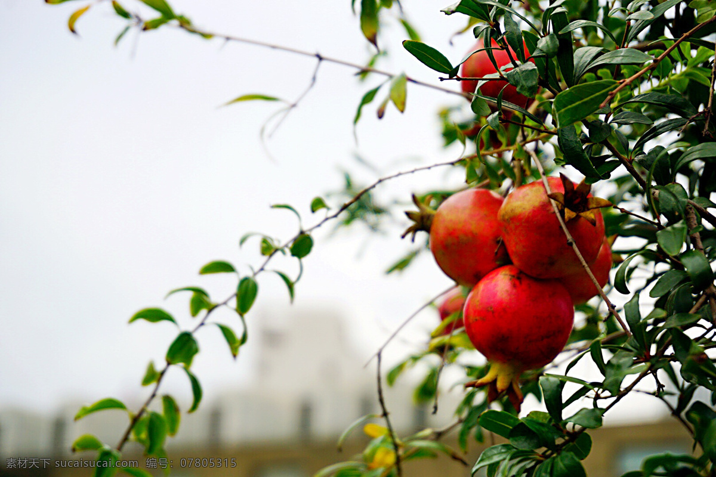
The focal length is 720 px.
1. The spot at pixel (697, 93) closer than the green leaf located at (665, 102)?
No
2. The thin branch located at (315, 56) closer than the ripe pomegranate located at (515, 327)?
No
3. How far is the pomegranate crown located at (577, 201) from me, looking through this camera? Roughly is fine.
0.52 m
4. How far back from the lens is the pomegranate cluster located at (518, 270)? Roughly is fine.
0.57 m
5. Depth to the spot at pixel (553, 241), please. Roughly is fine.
0.53 m
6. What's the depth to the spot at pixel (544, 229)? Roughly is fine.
0.53 m
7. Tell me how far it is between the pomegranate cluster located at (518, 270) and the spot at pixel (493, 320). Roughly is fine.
0.05 m
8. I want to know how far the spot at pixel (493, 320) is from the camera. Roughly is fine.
0.55 m
